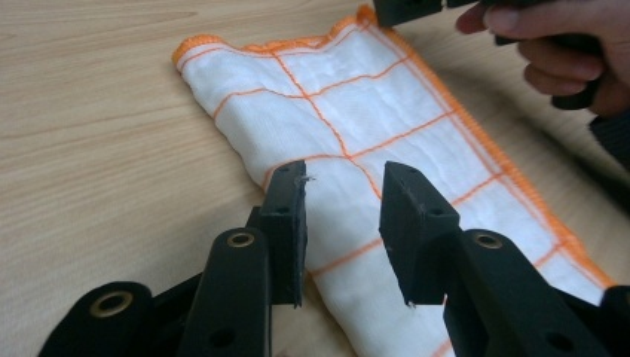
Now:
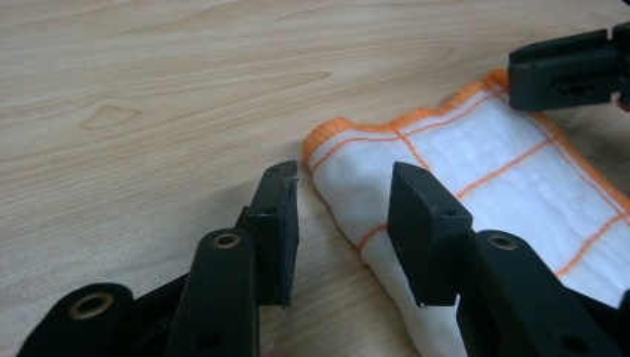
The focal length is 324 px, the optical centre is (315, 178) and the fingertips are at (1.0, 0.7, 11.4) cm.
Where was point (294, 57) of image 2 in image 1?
[164, 1]
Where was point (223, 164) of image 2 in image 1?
[96, 72]
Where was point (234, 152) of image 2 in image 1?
[104, 65]
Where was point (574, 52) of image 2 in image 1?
out of view
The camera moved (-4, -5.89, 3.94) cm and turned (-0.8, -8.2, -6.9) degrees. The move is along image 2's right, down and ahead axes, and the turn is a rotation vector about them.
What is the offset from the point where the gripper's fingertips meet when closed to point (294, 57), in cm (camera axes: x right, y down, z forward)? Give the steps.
Match in image 1: (164, 1)
Lens distortion: small
With the camera's turn undone = (164, 1) rotated by (0.8, 8.2, 6.9) degrees = (237, -10)
Parallax in y = -10 - 57 = -67 px
Pixels from centre = -10 - 178 = -188 px
Depth = (focal length * move down - pixels from centre * move ahead) / parallax = (324 * (-5.89) - (-188) * 3.94) / (-67) = (-1908.36 - (-740.72)) / (-67) = -1167.64 / (-67) = 17.4 cm
Right of the camera = (x - centre x) * depth / focal length = (294 - 315) * 17.4 / 324 = -1.1 cm
Down from the camera = (y - centre y) * depth / focal length = (57 - 178) * 17.4 / 324 = -6.5 cm
Offset = (right, down, depth) - fingertips = (-1.1, -6.5, 17.4) - (1.0, 0.7, 11.4) = (-2.1, -7.2, 6.0) cm
Between the fingers? no
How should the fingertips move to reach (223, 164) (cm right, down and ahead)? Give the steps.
Match in image 1: (96, 72)
Lens distortion: small
With the camera's turn undone = (96, 72) rotated by (0.8, 8.2, 6.9) degrees = (170, 54)
Parallax in y = 54 - 164 = -110 px
Pixels from centre = 54 - 178 = -124 px
Depth = (focal length * move down - pixels from centre * move ahead) / parallax = (324 * (-5.89) - (-124) * 3.94) / (-110) = (-1908.36 - (-488.56)) / (-110) = -1419.8 / (-110) = 12.9 cm
Right of the camera = (x - centre x) * depth / focal length = (223 - 315) * 12.9 / 324 = -3.7 cm
Down from the camera = (y - centre y) * depth / focal length = (164 - 178) * 12.9 / 324 = -0.6 cm
Offset = (right, down, depth) - fingertips = (-3.7, -0.6, 12.9) - (1.0, 0.7, 11.4) = (-4.7, -1.3, 1.5) cm
Between the fingers? no
